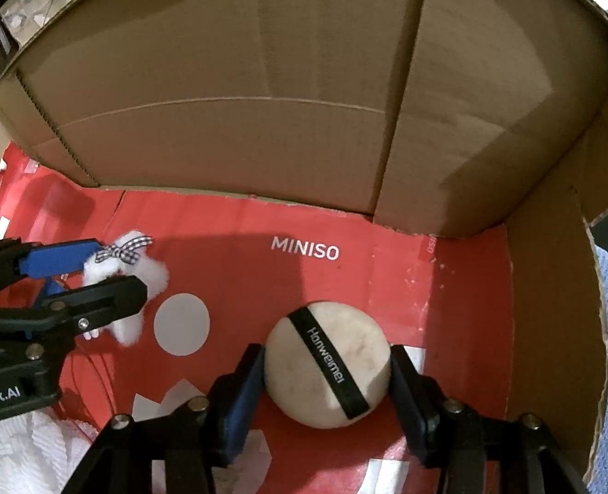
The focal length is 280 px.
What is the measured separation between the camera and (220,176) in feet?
0.48

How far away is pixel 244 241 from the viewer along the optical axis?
0.482 feet

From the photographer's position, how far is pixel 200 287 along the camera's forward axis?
137 millimetres

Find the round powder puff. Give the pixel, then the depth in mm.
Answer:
[326, 367], 103 mm

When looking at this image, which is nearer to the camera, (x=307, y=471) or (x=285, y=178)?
(x=307, y=471)

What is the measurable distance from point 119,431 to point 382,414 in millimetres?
105

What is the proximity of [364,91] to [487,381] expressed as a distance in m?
0.12

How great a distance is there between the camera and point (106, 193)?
175 mm

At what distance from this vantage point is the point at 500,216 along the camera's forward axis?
11.2 centimetres

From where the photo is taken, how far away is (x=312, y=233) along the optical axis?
14.6 cm

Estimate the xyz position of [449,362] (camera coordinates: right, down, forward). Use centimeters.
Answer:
(6.6, 5.2, 10.9)

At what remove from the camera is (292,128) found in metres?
0.11

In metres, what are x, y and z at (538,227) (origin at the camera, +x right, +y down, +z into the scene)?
(0.096, -0.012, 0.086)

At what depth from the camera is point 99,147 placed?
136 millimetres

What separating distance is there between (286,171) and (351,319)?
0.07 meters

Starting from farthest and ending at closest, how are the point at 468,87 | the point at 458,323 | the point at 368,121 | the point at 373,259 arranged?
the point at 373,259 → the point at 458,323 → the point at 368,121 → the point at 468,87

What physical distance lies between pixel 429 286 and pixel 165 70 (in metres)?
0.16

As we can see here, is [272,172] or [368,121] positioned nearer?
[368,121]
